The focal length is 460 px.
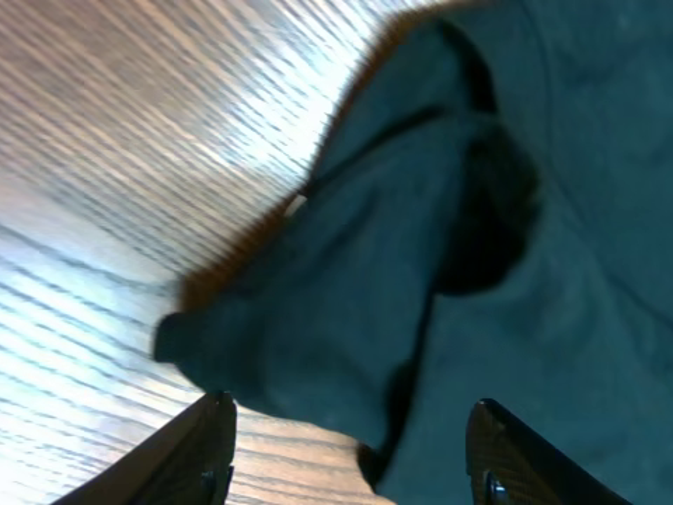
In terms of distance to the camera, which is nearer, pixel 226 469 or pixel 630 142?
pixel 226 469

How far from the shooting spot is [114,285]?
6.19 inches

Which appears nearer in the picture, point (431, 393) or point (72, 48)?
point (72, 48)

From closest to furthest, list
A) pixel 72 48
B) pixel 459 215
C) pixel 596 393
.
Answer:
1. pixel 72 48
2. pixel 459 215
3. pixel 596 393

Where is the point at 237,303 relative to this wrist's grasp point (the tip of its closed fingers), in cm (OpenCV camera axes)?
(-3.6, -1.7, 5.8)

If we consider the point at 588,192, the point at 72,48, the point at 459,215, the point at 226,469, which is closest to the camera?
the point at 226,469

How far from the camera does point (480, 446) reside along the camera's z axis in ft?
0.280

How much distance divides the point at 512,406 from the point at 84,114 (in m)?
0.200

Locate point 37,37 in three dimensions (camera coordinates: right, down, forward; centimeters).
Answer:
(-8.4, -6.0, 13.0)

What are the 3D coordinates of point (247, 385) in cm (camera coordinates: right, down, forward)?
(-3.1, 4.6, 16.0)

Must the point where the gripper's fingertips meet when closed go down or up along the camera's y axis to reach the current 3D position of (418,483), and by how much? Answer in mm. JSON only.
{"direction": "down", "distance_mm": 64}

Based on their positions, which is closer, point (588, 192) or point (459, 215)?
point (459, 215)

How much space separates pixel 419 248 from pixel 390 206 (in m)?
0.021

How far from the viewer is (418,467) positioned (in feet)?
0.621

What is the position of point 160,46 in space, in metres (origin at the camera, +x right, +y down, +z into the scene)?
(-0.052, -0.061, 0.138)

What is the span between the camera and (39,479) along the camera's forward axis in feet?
0.570

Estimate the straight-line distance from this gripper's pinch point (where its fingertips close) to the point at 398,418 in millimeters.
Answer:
99

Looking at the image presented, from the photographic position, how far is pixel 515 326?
183 millimetres

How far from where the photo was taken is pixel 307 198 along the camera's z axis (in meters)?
0.157

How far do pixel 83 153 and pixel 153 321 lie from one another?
61 millimetres

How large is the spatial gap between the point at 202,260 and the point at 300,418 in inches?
2.75

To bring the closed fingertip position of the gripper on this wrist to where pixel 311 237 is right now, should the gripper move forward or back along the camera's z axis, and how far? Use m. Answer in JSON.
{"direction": "forward", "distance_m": 0.059}

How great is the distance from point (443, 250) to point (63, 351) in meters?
0.140

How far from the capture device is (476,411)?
0.089 m

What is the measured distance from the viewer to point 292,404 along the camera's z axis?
168 mm

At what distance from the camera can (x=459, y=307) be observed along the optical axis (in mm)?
174

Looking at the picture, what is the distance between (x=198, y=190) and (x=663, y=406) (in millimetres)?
258
